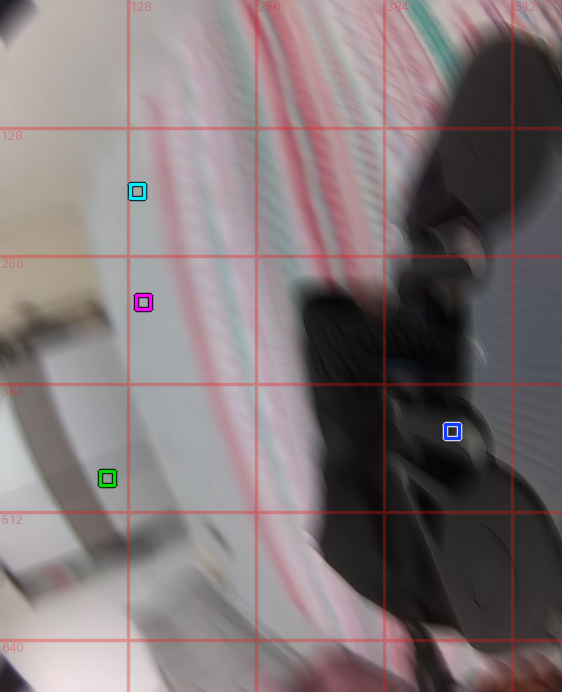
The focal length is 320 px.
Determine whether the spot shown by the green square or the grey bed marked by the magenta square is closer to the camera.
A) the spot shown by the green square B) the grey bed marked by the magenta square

B

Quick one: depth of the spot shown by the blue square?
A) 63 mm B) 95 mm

A

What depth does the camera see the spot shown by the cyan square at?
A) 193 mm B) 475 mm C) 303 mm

B

